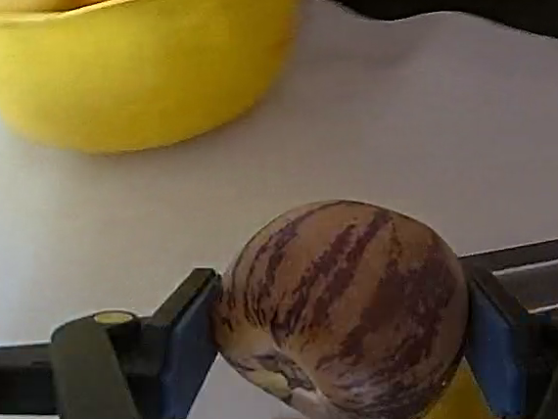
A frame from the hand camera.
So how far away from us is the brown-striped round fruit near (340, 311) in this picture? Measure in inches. Roughly 4.7 in
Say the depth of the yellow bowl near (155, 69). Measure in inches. Roughly 11.3 in
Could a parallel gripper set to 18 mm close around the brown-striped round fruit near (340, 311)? No
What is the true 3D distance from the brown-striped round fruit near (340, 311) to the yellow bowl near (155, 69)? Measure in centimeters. Roughly 19.0 cm
